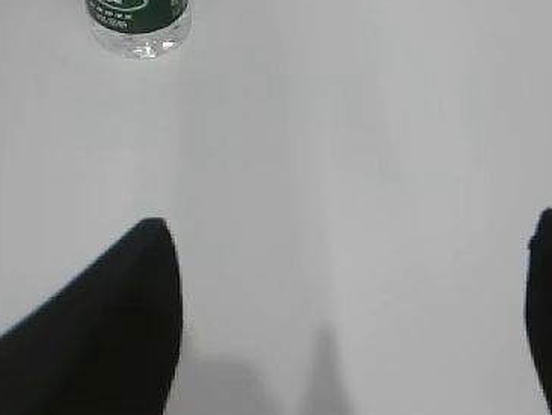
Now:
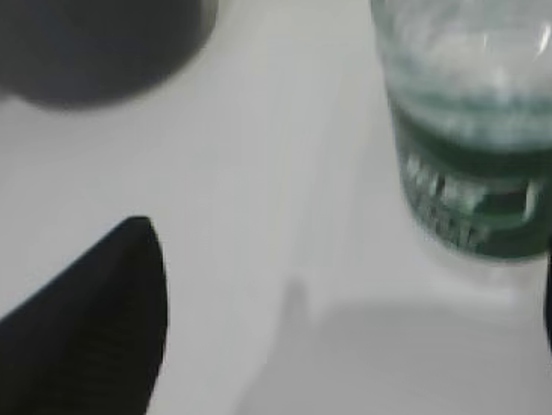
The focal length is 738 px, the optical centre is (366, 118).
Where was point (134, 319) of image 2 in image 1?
on the gripper
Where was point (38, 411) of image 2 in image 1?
on the gripper
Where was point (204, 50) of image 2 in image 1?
out of view
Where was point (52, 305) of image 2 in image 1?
on the gripper
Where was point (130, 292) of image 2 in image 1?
on the gripper
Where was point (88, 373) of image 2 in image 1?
on the gripper
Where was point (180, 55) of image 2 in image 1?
out of view
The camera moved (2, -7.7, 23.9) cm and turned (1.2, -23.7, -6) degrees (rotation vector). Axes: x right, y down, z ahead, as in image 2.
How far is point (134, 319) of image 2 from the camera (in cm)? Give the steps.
Same point in image 1: it moves with the camera, so can't triangulate
Depth ≈ 10.6 cm
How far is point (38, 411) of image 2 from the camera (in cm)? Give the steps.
Same point in image 1: it moves with the camera, so can't triangulate
Depth ≈ 7.7 cm
